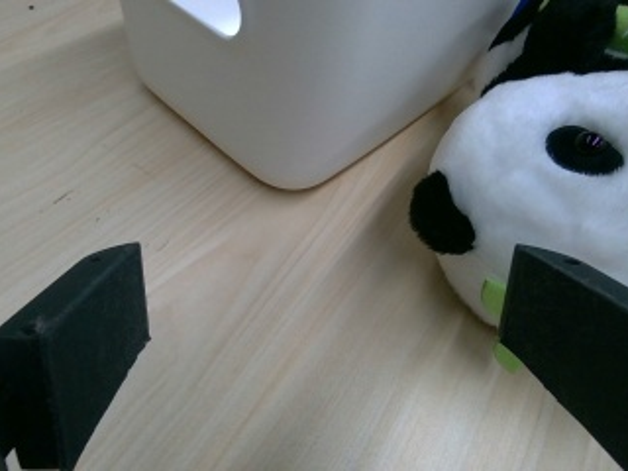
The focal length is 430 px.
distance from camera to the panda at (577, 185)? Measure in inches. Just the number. 6.4
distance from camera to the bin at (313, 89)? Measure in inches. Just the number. 7.8
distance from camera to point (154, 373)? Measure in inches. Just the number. 7.2
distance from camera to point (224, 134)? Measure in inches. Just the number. 9.6
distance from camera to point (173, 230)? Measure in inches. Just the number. 9.0
